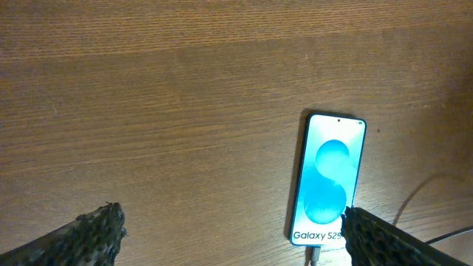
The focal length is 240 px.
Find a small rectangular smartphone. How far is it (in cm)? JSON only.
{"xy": [334, 137], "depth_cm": 27.9}
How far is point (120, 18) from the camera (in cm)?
22.8
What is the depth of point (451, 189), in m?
0.337
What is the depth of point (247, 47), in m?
0.257
